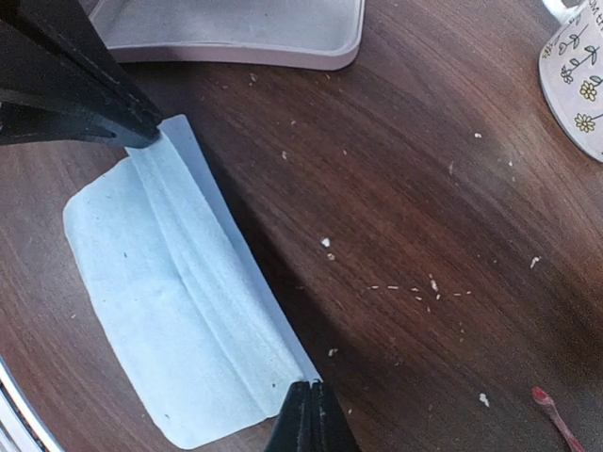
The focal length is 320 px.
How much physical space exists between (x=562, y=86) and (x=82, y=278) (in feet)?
0.85

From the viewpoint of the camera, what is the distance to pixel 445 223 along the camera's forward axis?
0.13 m

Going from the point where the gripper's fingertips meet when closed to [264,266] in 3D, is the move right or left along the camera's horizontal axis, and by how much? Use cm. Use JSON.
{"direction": "left", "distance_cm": 1.9}

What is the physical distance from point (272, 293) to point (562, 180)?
0.521 ft

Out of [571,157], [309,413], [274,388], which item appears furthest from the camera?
[571,157]

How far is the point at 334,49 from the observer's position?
13.9 centimetres

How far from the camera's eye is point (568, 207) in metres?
0.13

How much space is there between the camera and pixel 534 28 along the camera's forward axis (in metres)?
0.15

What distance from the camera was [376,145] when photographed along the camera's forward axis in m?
0.14

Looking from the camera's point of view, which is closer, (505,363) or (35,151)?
(505,363)

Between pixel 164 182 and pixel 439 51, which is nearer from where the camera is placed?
pixel 164 182

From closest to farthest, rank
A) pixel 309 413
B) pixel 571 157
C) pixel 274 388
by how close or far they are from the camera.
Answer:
pixel 309 413 < pixel 274 388 < pixel 571 157

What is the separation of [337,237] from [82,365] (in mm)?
138

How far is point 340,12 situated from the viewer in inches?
5.66

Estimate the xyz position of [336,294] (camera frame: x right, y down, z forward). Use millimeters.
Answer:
(12, 28, 125)

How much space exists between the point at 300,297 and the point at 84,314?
4.14 inches

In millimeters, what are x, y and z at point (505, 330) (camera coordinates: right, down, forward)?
(90, 49, 120)

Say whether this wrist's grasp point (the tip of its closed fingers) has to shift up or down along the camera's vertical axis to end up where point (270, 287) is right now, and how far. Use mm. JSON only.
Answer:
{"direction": "up", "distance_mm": 29}

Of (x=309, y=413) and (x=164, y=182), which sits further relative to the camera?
(x=164, y=182)

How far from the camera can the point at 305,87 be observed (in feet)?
0.46

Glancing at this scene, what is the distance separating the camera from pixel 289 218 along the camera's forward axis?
0.13m

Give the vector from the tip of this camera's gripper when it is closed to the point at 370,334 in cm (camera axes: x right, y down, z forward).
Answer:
(2.4, -1.0, 3.0)

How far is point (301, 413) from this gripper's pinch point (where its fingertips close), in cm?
2.1

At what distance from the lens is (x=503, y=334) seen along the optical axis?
0.12 metres

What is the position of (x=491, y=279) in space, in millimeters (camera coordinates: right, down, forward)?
(82, 25, 124)

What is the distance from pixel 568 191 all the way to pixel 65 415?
0.29 m

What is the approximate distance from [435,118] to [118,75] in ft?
0.44
